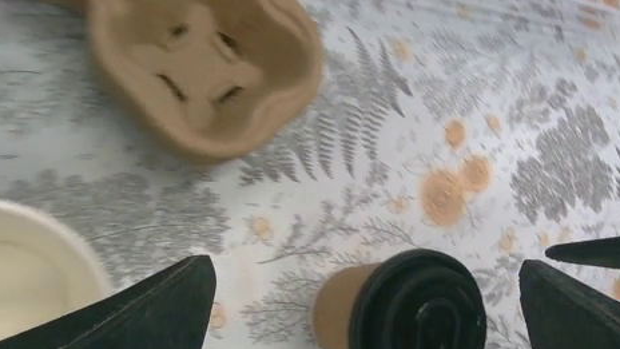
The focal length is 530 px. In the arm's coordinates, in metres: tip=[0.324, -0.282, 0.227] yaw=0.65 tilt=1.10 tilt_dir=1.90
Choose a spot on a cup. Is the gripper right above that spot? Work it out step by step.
Cup: at (26, 270)
Going straight down, the gripper lands at: (193, 274)
Error right in the picture ~ -0.086 m
Error up in the picture ~ 0.000 m
Picture right, in the arm's axes = (cos(yaw), sin(yaw)) = (cos(0.65), sin(0.65)) = (0.796, 0.605)
Picture up, in the arm's axes = (-sin(yaw), cos(yaw)) = (-0.605, 0.796)
Move = error right * picture right + error up * picture up = -0.086 * (0.796, 0.605) + 0.000 * (-0.605, 0.796) = (-0.068, -0.052) m
Goal = tip + move = (0.324, -0.282) + (-0.068, -0.052) = (0.256, -0.334) m
Length of the move = sqrt((-0.068)**2 + (-0.052)**2) = 0.086 m
Lined up (within 0.02 m)? 0.086 >= 0.02, so no
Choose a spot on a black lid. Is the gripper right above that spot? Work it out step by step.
Black lid: at (417, 333)
Going straight down, the gripper lands at: (193, 274)
Error right in the picture ~ 0.092 m
Error up in the picture ~ -0.031 m
Picture right, in the arm's axes = (cos(yaw), sin(yaw)) = (cos(0.65), sin(0.65)) = (0.796, 0.605)
Picture up, in the arm's axes = (-sin(yaw), cos(yaw)) = (-0.605, 0.796)
Move = error right * picture right + error up * picture up = 0.092 * (0.796, 0.605) + (-0.031) * (-0.605, 0.796) = (0.092, 0.031) m
Goal = tip + move = (0.324, -0.282) + (0.092, 0.031) = (0.416, -0.251) m
Length of the move = sqrt(0.092**2 + 0.031**2) = 0.097 m
Lined up (within 0.02 m)? 0.097 >= 0.02, so no
